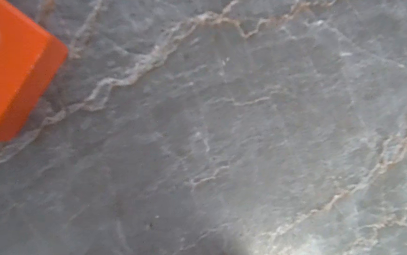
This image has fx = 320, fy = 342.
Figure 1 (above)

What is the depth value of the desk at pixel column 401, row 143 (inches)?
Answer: Approximately 4.3 inches.
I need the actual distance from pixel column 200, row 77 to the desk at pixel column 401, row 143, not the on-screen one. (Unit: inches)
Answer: About 3.0 inches.
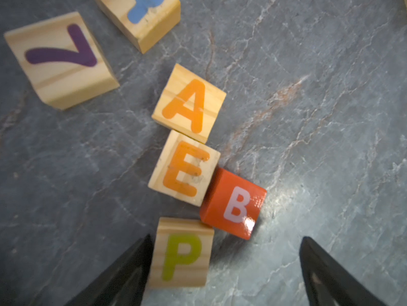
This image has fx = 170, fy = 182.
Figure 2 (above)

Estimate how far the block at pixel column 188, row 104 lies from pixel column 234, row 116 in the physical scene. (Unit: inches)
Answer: Estimated: 1.3 inches.
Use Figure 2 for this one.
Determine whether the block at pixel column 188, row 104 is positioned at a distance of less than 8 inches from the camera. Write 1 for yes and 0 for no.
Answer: 1
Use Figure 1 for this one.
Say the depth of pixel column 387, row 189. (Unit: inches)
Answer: Pixel column 387, row 189 sits about 4.3 inches away.
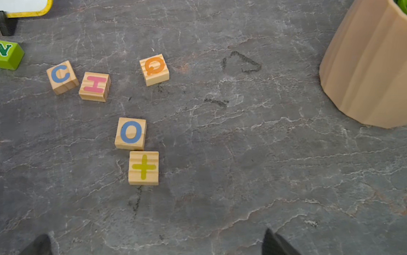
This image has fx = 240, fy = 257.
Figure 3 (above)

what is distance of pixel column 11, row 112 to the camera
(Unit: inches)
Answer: It's roughly 10.0 inches from the lens.
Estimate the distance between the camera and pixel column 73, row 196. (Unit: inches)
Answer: It's about 9.1 inches away.
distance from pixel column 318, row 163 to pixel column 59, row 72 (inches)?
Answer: approx 12.0 inches
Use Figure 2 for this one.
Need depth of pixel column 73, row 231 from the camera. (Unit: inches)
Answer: Its depth is about 3.7 inches.
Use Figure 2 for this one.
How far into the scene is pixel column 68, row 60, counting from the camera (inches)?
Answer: It's about 3.2 inches away.
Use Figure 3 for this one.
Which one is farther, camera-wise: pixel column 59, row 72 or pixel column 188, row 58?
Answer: The more distant is pixel column 188, row 58.
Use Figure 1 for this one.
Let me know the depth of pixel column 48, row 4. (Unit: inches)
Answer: Somewhere near 3.7 inches.
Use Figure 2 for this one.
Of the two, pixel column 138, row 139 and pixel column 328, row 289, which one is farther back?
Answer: Pixel column 138, row 139 is farther.
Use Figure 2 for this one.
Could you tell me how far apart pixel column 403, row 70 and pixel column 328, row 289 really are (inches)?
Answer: Estimated: 7.4 inches.
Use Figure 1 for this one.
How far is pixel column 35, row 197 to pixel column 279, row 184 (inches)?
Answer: Close to 3.0 inches.
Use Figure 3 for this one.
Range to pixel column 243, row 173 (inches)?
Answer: Maybe 10.6 inches.
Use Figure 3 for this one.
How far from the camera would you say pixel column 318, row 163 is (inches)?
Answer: It's roughly 11.3 inches from the lens.
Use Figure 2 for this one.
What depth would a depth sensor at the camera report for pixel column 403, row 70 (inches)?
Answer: I'd estimate 5.2 inches.
